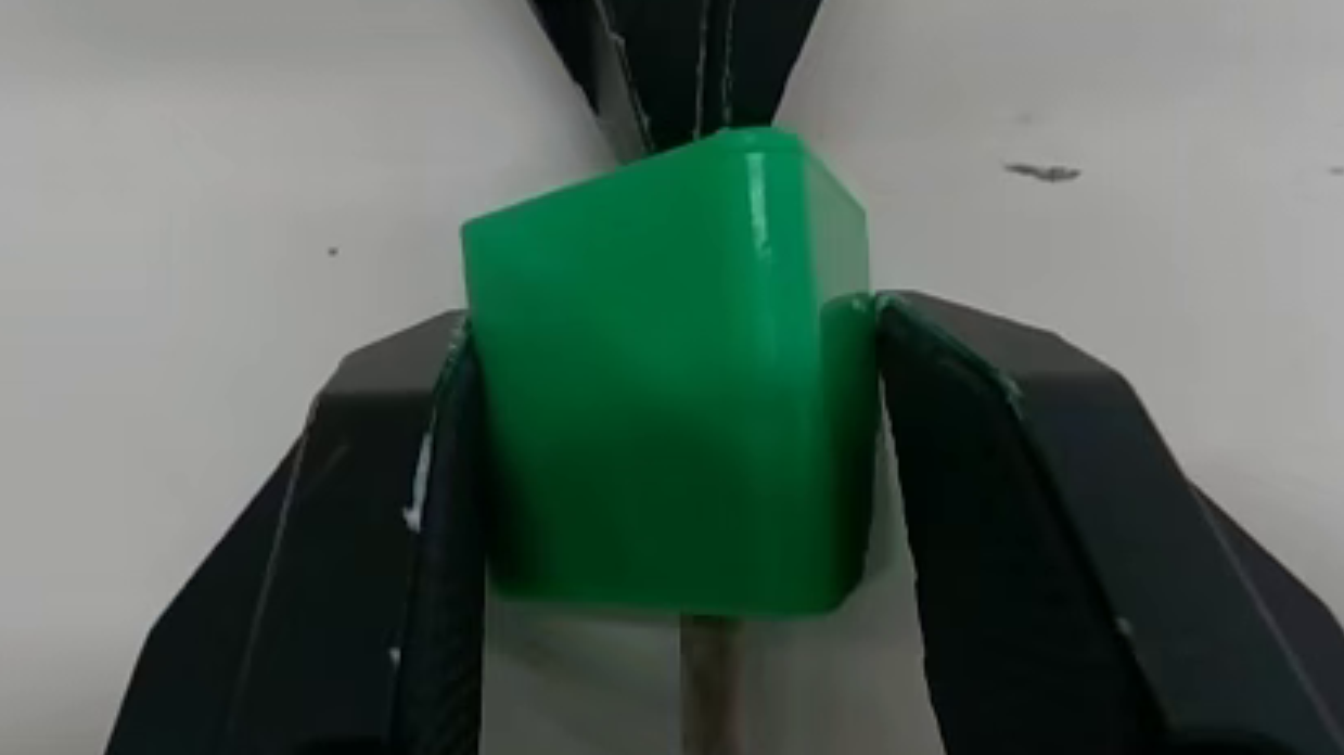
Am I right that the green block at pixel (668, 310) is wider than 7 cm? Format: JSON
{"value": false}
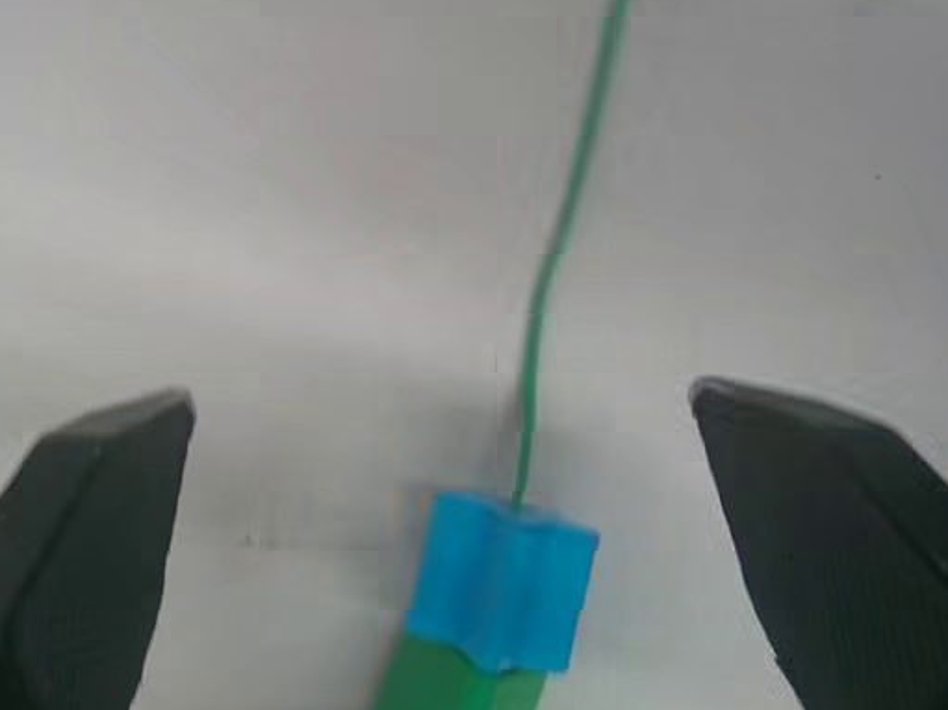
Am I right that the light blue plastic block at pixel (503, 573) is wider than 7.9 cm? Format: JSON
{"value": false}
